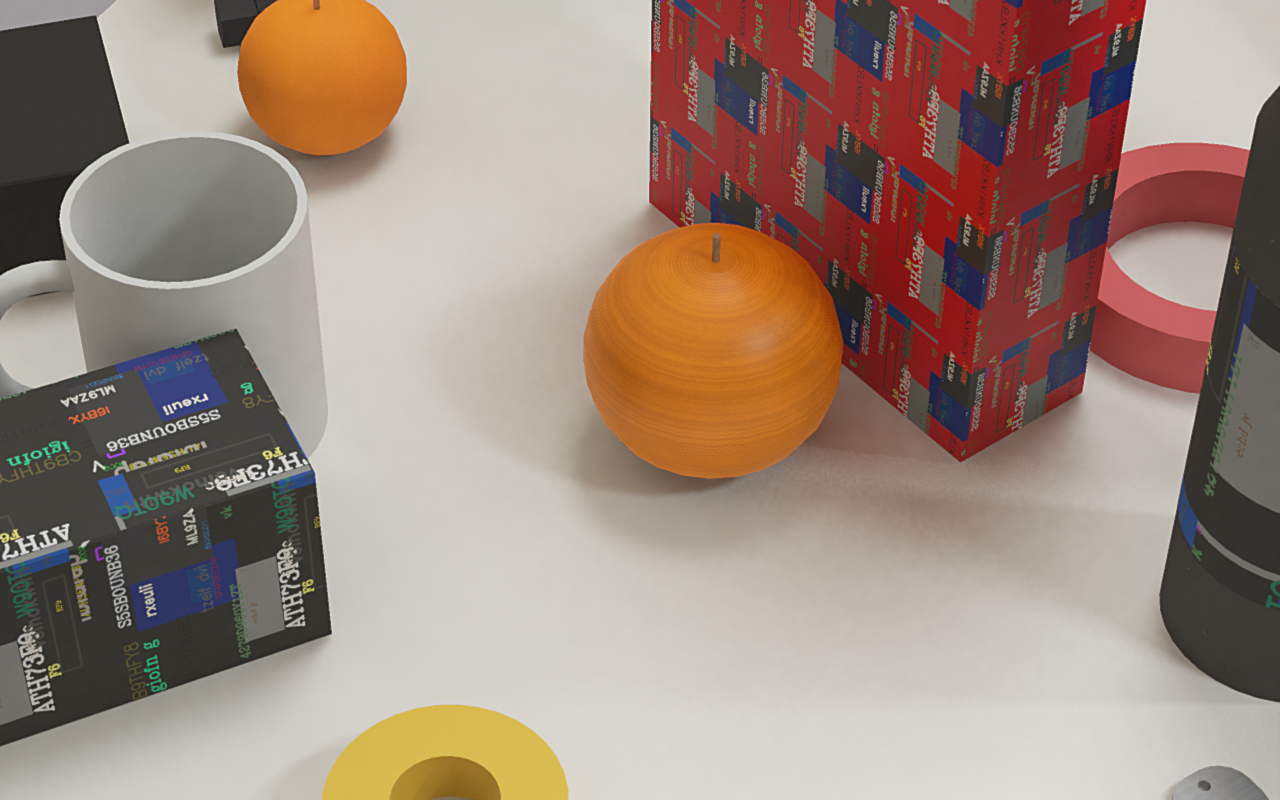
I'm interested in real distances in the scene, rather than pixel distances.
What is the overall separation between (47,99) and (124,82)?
0.10 metres

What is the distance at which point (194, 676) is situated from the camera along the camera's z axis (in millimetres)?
843

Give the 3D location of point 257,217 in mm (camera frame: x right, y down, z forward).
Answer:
(-126, -60, 908)

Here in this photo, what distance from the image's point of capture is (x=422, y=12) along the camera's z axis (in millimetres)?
1097

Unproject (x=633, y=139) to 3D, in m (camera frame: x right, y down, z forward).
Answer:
(-0.002, -0.098, 1.039)

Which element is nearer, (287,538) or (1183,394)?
(287,538)

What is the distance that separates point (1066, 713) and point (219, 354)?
11.06 inches

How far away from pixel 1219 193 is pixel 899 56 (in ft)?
0.66

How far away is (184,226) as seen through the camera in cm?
91.5

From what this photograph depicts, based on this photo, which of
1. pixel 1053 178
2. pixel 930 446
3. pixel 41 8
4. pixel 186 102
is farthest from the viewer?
pixel 41 8

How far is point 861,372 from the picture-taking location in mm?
942

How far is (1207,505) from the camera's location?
81.4cm

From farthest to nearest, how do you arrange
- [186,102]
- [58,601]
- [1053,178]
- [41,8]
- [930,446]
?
[41,8] > [186,102] > [930,446] > [1053,178] > [58,601]

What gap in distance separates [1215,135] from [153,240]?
0.40 m

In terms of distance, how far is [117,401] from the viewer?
2.720 ft

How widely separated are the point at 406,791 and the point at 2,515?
14.1 cm

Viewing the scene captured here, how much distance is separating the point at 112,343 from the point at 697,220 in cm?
22.9

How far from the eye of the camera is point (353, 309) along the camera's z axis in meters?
0.97

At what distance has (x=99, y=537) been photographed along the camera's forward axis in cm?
78.9

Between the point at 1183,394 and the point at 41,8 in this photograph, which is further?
the point at 41,8

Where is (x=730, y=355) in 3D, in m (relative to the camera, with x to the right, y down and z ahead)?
(0.028, -0.014, 0.856)

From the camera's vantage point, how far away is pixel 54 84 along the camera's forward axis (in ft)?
3.20
